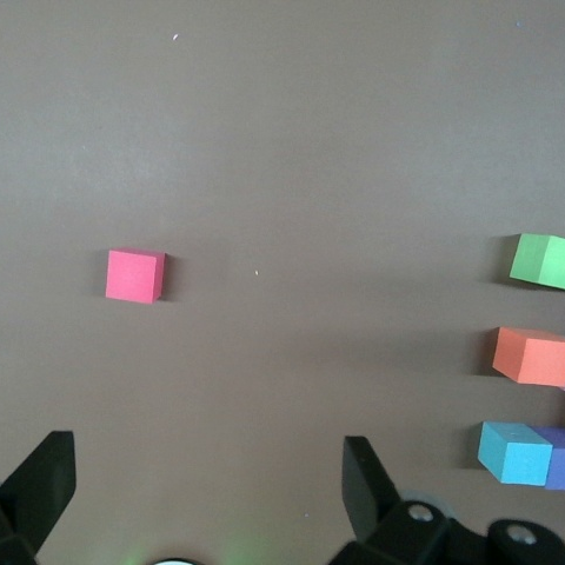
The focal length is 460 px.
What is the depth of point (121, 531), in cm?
68.8
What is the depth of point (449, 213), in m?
0.597
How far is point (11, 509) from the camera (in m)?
0.115
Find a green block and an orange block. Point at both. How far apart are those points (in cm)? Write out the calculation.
Green block: at (557, 261), depth ≈ 54.5 cm
Orange block: at (531, 356), depth ≈ 56.5 cm
Gap in the image plane ≈ 11.8 cm
Depth gap = 56.5 - 54.5 = 2.0 cm
Straight-line distance = √(gap in the image plane² + depth gap²) = √(11.8² + 2.0²) = 12.0 cm
